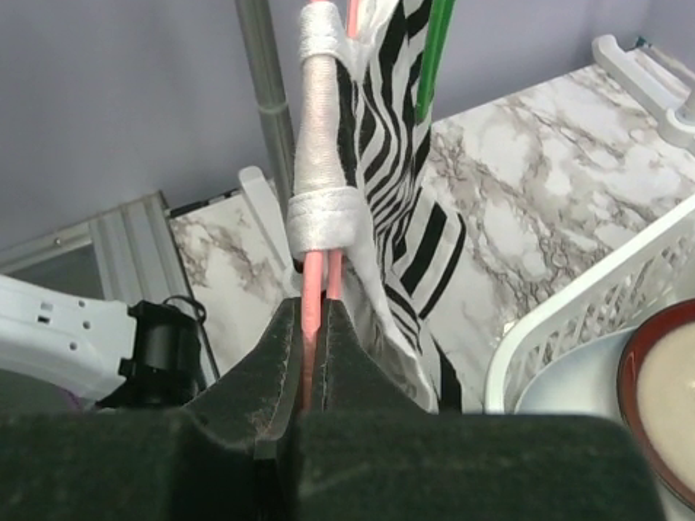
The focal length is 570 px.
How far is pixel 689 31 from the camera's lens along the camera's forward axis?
0.785 metres

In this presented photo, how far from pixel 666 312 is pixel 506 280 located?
6.50 inches

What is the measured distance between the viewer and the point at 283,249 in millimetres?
642

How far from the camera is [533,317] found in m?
0.406

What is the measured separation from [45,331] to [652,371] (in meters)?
0.461

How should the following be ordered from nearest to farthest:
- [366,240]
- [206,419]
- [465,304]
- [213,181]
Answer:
[206,419] → [366,240] → [465,304] → [213,181]

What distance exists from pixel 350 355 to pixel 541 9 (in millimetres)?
768

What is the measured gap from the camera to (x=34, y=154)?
606 mm

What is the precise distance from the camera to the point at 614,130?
732 millimetres

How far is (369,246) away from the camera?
14.0cm

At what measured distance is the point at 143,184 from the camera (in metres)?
0.702

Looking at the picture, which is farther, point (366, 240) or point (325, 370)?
point (366, 240)

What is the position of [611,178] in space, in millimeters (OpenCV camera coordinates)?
(318, -99, 687)

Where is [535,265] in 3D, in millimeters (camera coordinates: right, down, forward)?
(204, 5, 623)

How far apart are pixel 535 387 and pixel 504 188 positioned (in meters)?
0.296

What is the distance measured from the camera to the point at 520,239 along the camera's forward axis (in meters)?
0.643

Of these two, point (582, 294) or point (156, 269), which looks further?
point (156, 269)

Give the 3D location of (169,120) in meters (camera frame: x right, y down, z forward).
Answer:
(-0.205, -0.162, 0.648)

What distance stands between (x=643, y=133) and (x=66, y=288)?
2.405ft

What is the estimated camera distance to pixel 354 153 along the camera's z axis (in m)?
0.133

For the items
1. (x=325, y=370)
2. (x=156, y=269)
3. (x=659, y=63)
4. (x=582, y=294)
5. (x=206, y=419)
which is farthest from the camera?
(x=659, y=63)

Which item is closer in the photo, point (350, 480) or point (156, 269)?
point (350, 480)
